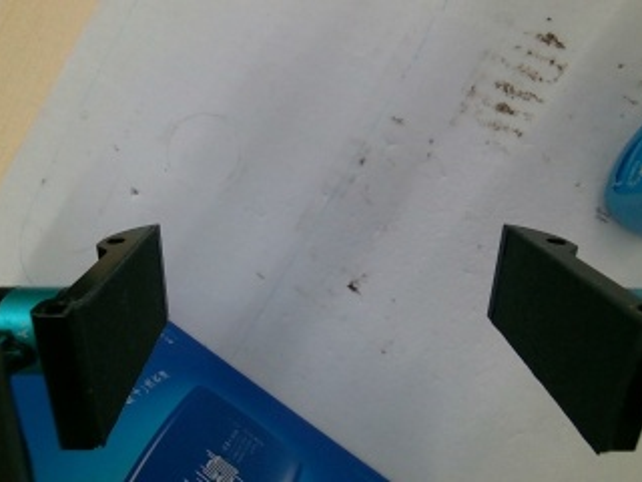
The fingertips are 154 millimeters off the work surface.
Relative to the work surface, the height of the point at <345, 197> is 0 millimeters.
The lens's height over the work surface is 268 millimeters.
